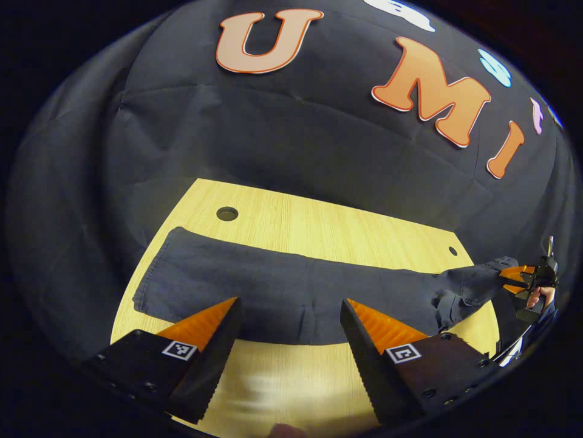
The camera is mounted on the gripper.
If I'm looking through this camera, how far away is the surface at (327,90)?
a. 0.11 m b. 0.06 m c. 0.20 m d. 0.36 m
d
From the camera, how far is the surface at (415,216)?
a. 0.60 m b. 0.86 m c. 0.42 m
a
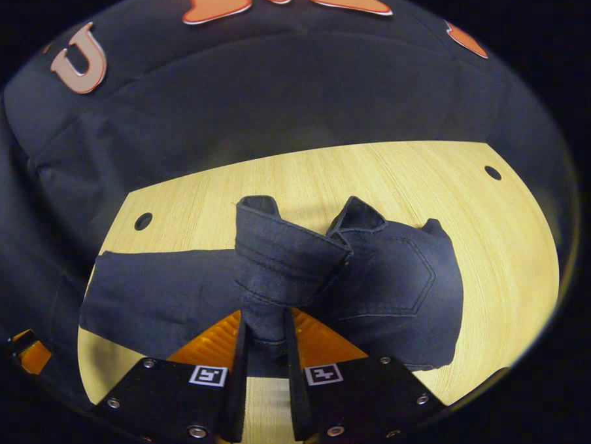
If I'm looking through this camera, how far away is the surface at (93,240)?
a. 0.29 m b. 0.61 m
b
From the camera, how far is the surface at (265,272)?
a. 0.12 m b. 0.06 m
a
